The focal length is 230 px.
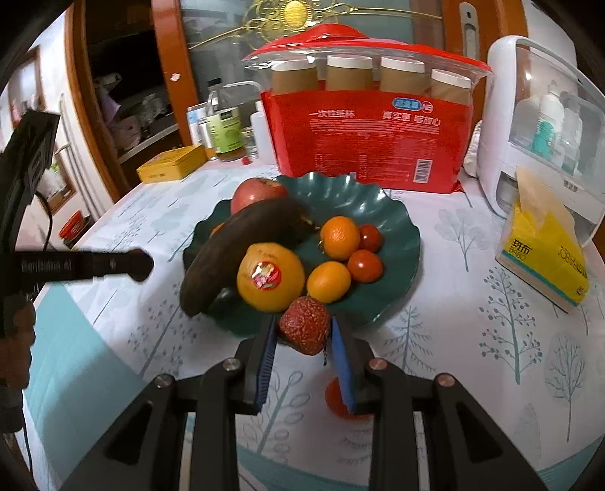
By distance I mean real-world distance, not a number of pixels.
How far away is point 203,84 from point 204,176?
300mm

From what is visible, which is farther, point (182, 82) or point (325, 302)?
point (182, 82)

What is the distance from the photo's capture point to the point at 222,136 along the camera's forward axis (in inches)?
16.67

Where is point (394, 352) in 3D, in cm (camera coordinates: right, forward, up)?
(6.9, 15.6, -7.1)

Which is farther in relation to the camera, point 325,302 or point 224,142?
point 224,142

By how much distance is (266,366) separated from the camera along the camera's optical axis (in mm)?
88

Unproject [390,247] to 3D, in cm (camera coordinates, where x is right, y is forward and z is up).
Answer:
(8.7, 22.1, 1.2)

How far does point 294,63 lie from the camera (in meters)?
0.197

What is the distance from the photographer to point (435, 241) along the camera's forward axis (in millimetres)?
232

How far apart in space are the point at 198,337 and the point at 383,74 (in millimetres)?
343

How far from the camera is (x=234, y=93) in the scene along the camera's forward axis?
1.258 feet

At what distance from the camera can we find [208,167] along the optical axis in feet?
1.539

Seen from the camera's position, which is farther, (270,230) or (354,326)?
(270,230)

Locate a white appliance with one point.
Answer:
[529,125]

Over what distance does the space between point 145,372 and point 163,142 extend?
1.551m

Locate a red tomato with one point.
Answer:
(337,402)

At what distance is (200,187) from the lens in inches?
15.45

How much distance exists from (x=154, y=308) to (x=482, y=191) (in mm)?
511

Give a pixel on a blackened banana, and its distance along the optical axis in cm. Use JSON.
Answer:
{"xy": [242, 242], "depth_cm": 17.8}

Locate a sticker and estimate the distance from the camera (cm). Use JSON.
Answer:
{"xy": [270, 278], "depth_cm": 15.8}

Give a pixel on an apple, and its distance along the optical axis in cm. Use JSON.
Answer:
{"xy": [257, 191], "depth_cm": 22.6}

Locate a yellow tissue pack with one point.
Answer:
[545,257]

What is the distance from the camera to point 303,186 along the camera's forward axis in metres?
0.307
